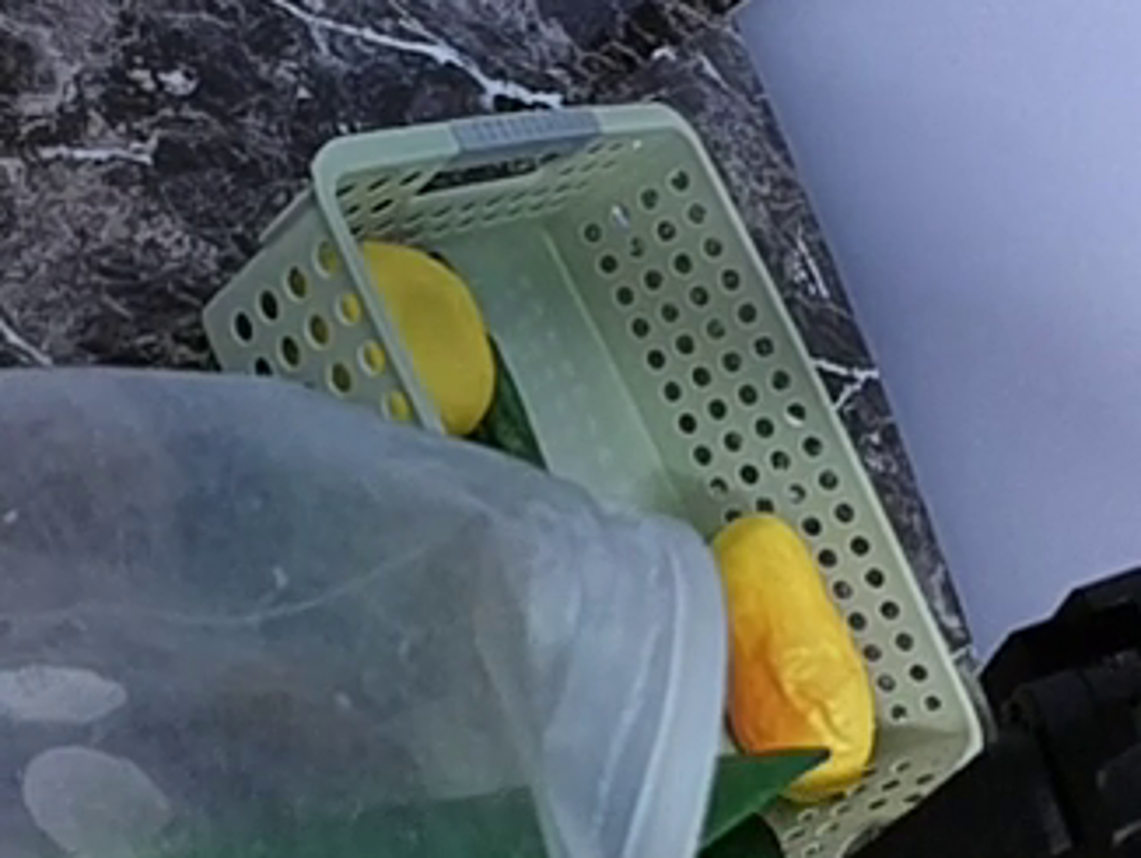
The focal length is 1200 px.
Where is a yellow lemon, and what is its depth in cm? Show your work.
Pixel: (432, 306)
Opposite edges: (402, 245), (483, 416)
Size in the image = √((483 - 402)² + (416 - 245)²) = 189 px
Actual size ≈ 5.8 cm
Distance = focal length · actual size / size in the image = 1200 · 5.8 / 189 = 36.8 cm
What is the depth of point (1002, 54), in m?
0.745
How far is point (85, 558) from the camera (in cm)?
24.6
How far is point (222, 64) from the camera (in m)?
0.409
